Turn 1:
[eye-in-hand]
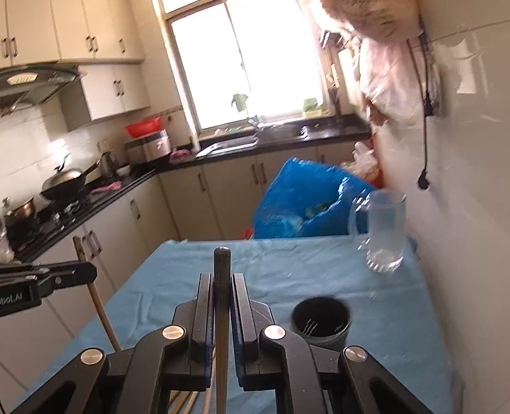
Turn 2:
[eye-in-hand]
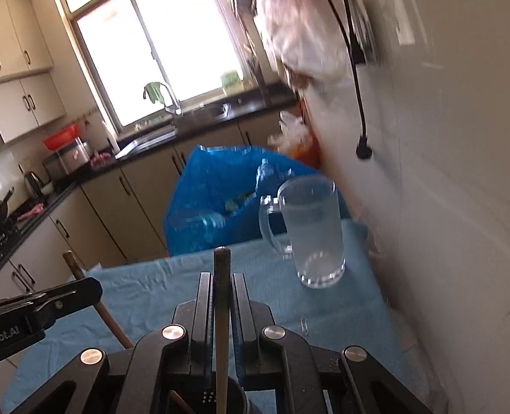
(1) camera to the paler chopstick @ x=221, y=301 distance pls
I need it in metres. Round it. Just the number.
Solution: 0.1
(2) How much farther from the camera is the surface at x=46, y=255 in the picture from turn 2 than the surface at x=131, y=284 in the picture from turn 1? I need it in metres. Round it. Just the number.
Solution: 0.4
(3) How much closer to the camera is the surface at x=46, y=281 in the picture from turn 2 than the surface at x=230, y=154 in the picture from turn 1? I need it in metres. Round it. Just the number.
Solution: 0.6
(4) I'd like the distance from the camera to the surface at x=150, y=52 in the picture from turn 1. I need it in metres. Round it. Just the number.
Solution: 1.9
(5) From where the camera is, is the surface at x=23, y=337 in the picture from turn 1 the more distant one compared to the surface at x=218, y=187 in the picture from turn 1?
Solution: No.
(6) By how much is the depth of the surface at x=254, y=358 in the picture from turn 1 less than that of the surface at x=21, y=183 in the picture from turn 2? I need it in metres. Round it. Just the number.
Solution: 1.3
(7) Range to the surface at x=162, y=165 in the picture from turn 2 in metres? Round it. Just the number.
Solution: 1.4
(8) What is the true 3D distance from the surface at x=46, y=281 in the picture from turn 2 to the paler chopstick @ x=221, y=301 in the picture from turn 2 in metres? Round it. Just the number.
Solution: 1.4
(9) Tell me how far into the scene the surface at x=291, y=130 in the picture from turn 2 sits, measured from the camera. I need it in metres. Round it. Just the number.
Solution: 1.1
